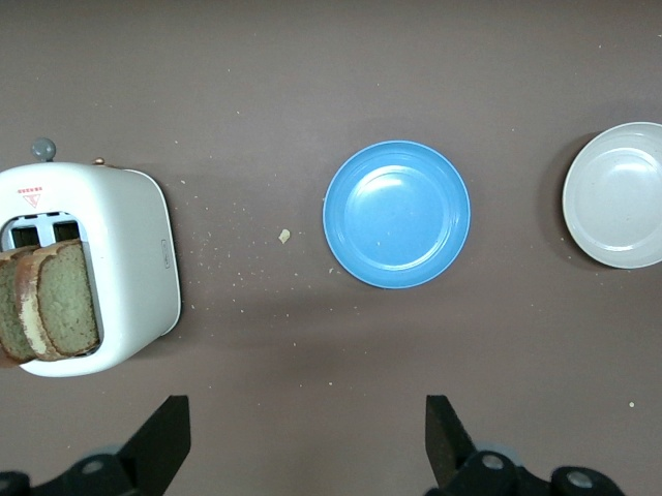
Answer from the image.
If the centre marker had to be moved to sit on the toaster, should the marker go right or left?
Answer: Left
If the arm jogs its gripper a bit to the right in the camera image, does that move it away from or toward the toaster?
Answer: Away from
